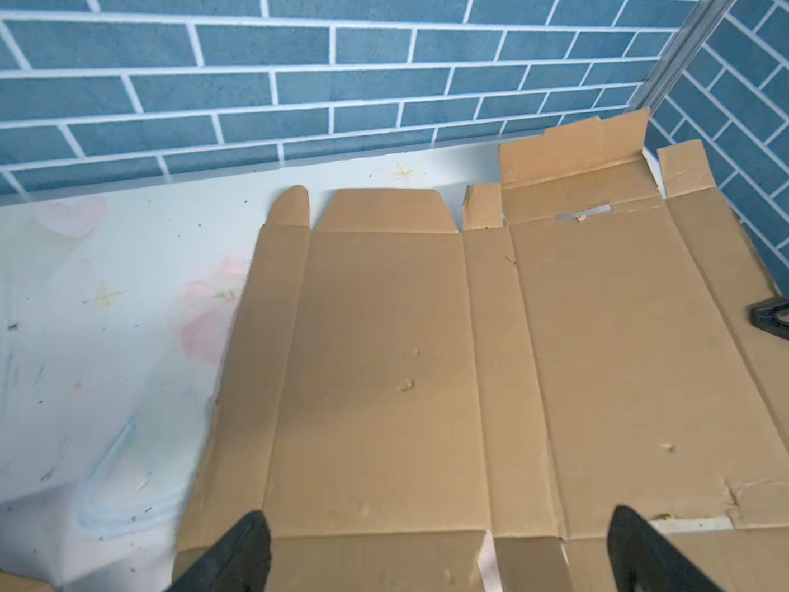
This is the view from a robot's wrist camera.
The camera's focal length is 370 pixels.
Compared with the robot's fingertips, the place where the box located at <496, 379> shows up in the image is higher.
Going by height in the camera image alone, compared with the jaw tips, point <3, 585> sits lower.
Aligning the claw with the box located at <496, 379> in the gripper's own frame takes 6 cm to the right and 11 cm down.
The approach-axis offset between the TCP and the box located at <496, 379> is 20 cm.
